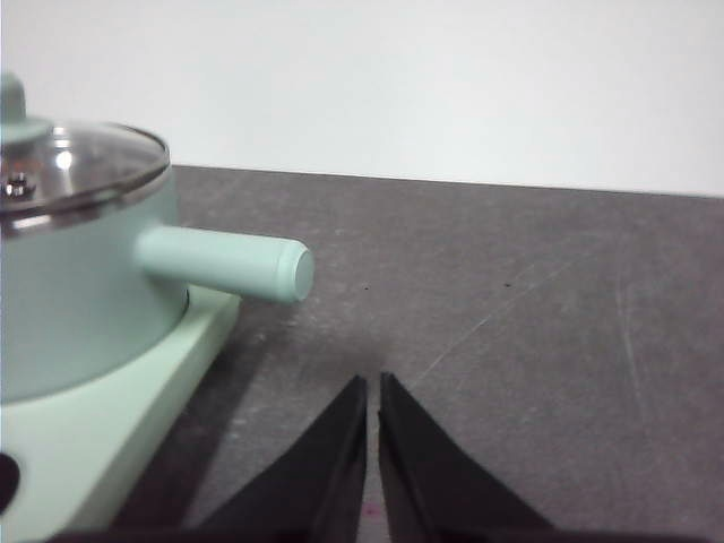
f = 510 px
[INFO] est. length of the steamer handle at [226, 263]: 89 mm
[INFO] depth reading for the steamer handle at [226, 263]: 244 mm
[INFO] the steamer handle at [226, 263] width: 29 mm
